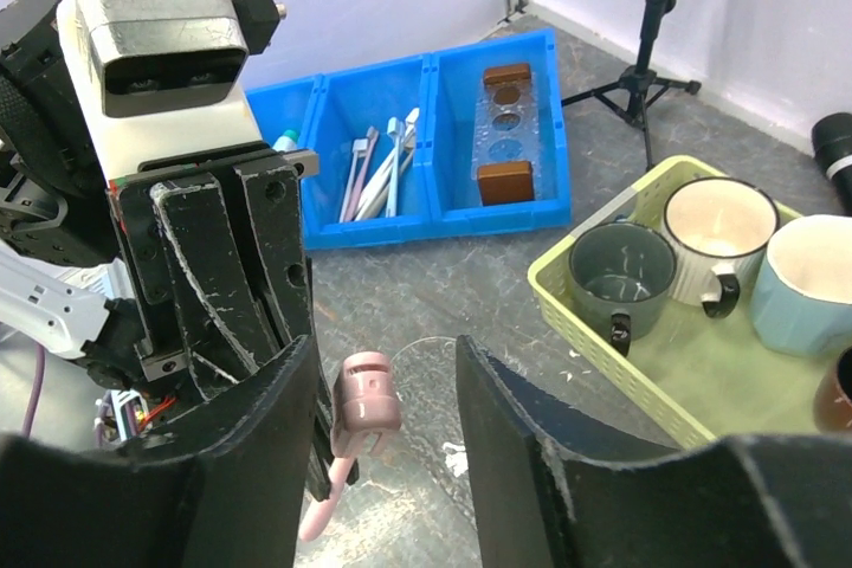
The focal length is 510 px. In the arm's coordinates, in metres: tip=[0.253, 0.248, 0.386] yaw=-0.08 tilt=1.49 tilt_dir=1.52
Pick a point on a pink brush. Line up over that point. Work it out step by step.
Pink brush: pixel (367, 407)
Going straight down, the gripper lands at: (503, 535)
Gap right in the picture: about -0.003 m
Gap up in the picture: about -0.021 m (measured parallel to the ground, though from here the point appears above the landing spot)
Picture right, in the arm's axes = (cos(yaw), sin(yaw)) = (cos(-0.08), sin(-0.08)) = (0.997, -0.080)
Picture up, in the arm's axes = (-sin(yaw), cos(yaw)) = (0.080, 0.997)
Move = gap right * picture right + gap up * picture up = -0.003 * (0.997, -0.080) + (-0.021) * (0.080, 0.997) = (-0.005, -0.021) m
Target = tip + move = (0.253, 0.248) + (-0.005, -0.021) = (0.248, 0.227) m
Distance to move = sqrt((-0.005)^2 + (-0.021)^2) = 0.022 m
Lined up to begin with (within 0.02 m)? 0.022 >= 0.02, so no
